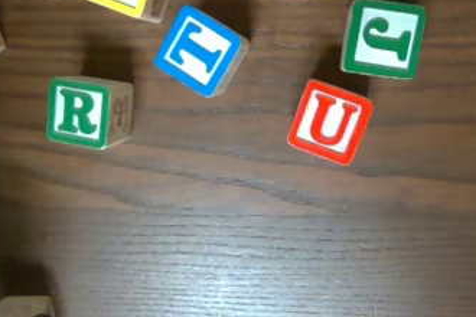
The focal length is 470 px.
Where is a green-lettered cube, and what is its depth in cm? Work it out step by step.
Position in the image: (385, 23)
Endpoints: (378, 75), (388, 2)
Apparent size = sqrt((388 - 378)**2 + (75 - 2)**2) = 74 px
Physical size ~ 3.0 cm
Distance from the camera = focal length * physical size / apparent size = 470 * 3.0 / 74 = 19.1 cm
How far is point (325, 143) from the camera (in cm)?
20.7
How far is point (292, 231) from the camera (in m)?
0.250
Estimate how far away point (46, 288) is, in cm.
27.6
